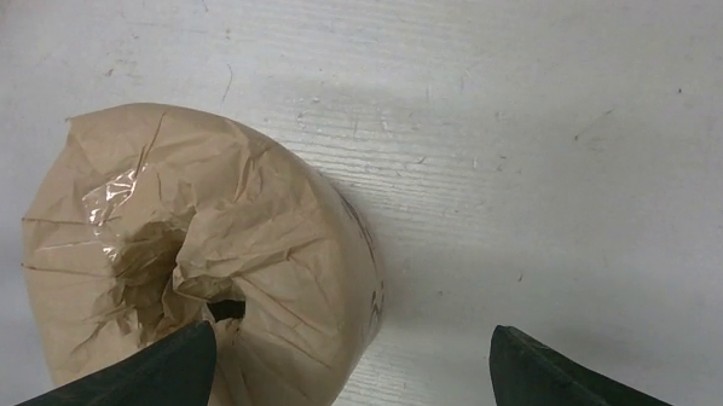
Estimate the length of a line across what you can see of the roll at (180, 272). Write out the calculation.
Physical span: about 10.6 cm
Edges: (43, 181), (346, 382)
Apparent span = sqrt((346 - 43)^2 + (382 - 181)^2) = 364 px
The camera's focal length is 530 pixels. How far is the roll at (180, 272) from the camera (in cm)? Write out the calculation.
Distance from the camera = focal length * physical span / apparent span = 530 * 10.6 / 364 = 15.4 cm
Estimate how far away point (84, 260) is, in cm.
15.0
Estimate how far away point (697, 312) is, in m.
0.24
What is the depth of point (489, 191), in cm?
24.6
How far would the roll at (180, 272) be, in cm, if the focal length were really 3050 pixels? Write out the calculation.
Distance from the camera = focal length * physical span / apparent span = 3050 * 10.6 / 364 = 88.8 cm
